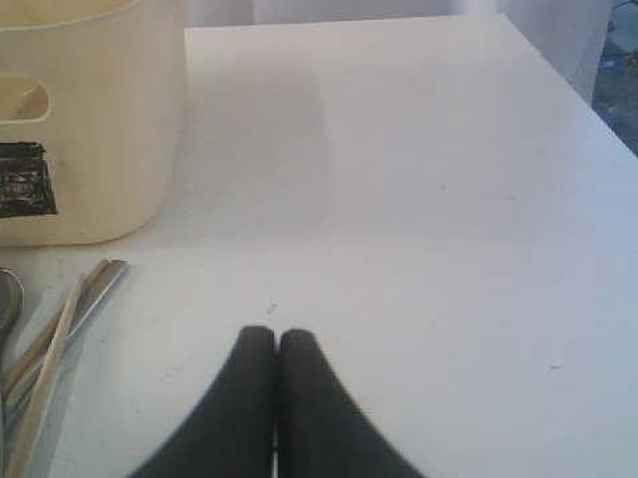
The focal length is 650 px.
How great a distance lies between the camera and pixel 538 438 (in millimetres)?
285

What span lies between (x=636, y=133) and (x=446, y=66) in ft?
4.81

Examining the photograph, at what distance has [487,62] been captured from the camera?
1.896 feet

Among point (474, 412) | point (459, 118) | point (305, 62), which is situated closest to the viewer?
point (474, 412)

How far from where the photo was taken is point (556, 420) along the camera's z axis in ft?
0.96

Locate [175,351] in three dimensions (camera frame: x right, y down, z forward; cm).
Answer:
(-7.1, 5.5, 32.1)

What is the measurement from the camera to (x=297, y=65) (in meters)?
0.58

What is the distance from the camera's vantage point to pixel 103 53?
30.8 centimetres

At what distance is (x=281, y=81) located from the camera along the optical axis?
562 millimetres

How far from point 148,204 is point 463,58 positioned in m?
0.33

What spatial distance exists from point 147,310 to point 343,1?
0.51 m

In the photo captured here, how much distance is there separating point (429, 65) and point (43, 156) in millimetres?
360

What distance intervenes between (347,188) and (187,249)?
0.374 feet

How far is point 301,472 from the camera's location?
75 millimetres

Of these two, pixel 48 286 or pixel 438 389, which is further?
pixel 48 286

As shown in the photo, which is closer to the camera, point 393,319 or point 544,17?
point 393,319

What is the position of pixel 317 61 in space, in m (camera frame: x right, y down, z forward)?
(-0.002, -0.163, 0.592)

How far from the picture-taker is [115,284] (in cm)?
35.9

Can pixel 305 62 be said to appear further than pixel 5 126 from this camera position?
Yes

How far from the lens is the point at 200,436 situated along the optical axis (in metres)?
0.08

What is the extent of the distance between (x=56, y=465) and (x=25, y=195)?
0.15 meters

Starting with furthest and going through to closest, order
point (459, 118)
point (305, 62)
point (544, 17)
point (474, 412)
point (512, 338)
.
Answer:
point (544, 17) → point (305, 62) → point (459, 118) → point (512, 338) → point (474, 412)

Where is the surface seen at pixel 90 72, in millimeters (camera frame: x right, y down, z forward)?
(-111, -81, 309)
